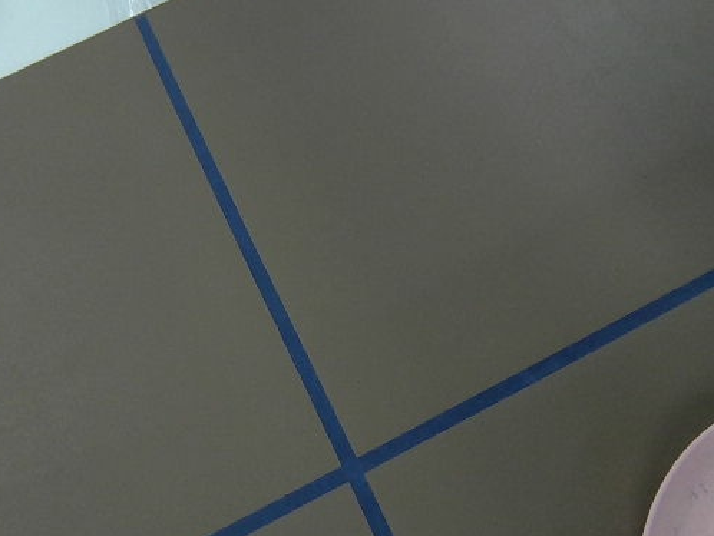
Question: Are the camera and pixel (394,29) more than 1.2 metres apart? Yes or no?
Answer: no

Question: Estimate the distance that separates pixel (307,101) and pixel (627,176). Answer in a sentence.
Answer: I get 0.230 metres.

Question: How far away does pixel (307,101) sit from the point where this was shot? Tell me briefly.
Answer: About 0.490 metres from the camera.

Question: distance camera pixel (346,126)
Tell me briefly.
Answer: 0.479 metres or so.

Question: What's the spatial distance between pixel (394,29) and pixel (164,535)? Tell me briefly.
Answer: About 0.382 metres, straight-line.

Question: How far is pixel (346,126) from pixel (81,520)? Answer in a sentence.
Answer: I get 0.309 metres.

